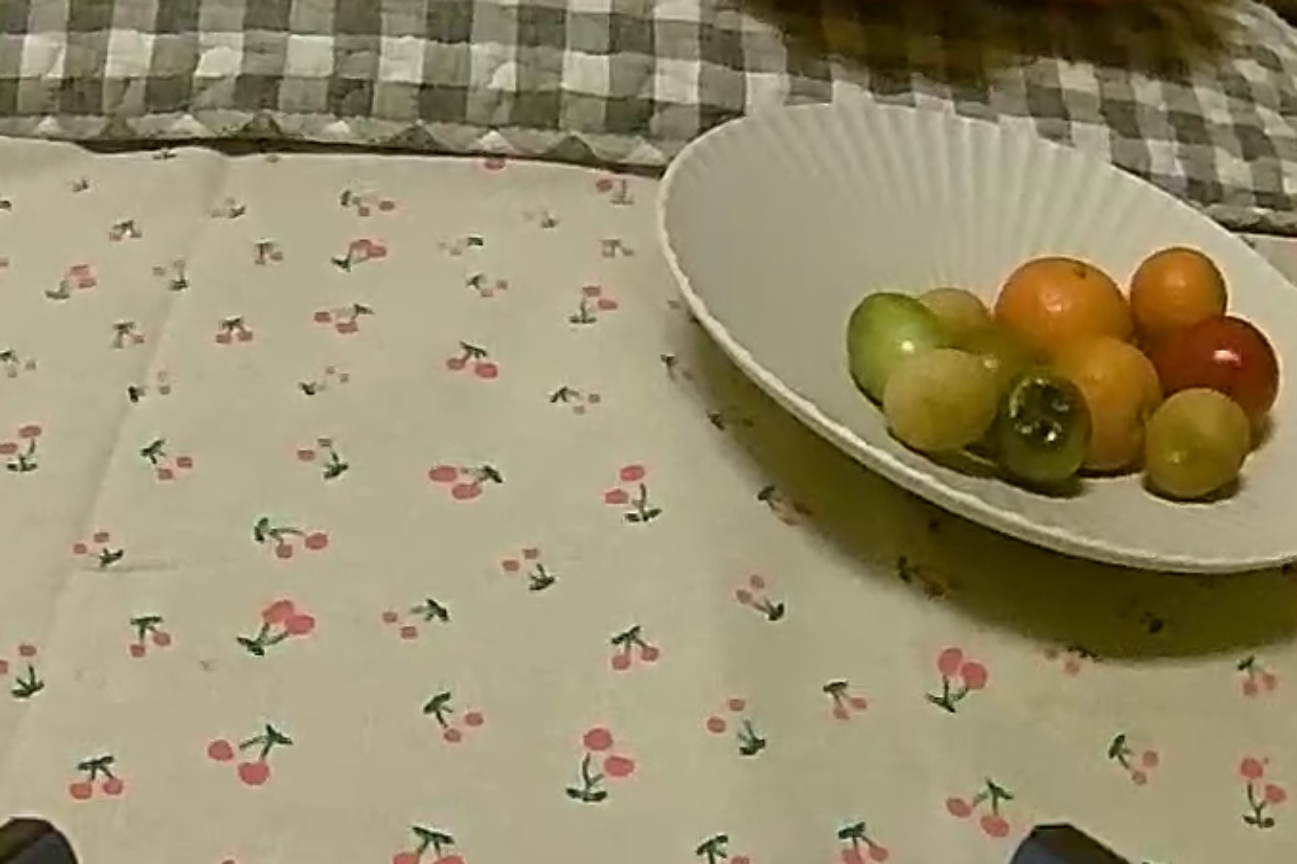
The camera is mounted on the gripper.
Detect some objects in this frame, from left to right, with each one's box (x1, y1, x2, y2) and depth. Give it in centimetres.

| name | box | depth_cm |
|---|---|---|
| cherry tomato | [847, 291, 950, 402] | 34.5 |
| cherry tomato | [883, 349, 998, 456] | 31.9 |
| cherry tomato | [985, 372, 1090, 492] | 32.1 |
| cherry tomato | [994, 257, 1132, 362] | 36.8 |
| cherry tomato | [1058, 339, 1161, 473] | 34.1 |
| cherry tomato | [1130, 247, 1226, 343] | 36.8 |
| cherry tomato | [1144, 387, 1253, 500] | 32.5 |
| cherry tomato | [1151, 314, 1278, 423] | 34.0 |

